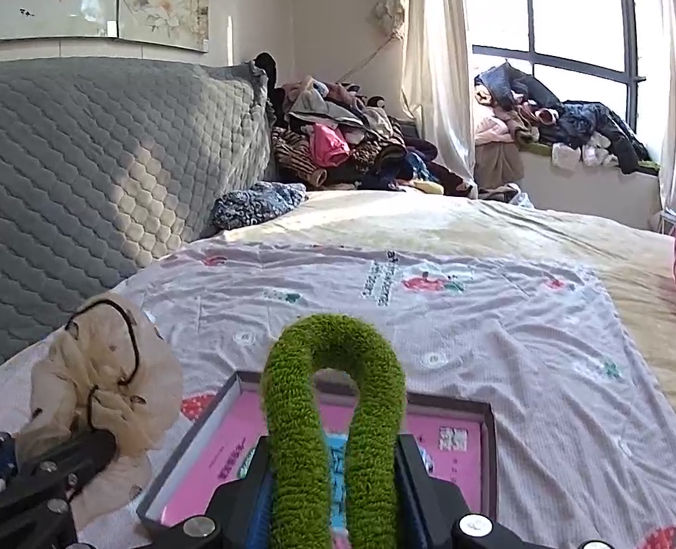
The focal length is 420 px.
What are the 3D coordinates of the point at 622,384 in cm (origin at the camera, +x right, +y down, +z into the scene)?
(39.2, 13.4, 45.7)

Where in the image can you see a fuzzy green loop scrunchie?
(333, 477)

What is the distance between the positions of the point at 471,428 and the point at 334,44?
2647mm

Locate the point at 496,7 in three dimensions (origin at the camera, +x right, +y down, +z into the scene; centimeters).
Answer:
(124.1, -221.2, 266.1)

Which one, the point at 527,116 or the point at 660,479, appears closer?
the point at 660,479

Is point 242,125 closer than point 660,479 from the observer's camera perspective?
No

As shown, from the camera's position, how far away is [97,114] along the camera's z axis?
2.779ft

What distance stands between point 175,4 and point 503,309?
162.9 cm

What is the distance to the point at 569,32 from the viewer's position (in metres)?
2.57

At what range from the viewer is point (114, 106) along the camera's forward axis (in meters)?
0.90

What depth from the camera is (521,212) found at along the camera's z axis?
54.72 inches

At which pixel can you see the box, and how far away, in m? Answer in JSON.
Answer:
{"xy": [485, 463], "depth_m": 0.357}

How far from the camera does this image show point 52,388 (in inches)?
5.65

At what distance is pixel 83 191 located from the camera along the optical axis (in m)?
0.80

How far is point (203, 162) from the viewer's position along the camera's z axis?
1263mm

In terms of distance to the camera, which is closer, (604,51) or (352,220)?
(352,220)

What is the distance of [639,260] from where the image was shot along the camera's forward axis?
970 mm

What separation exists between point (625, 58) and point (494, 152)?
1.73m

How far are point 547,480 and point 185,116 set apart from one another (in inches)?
51.95
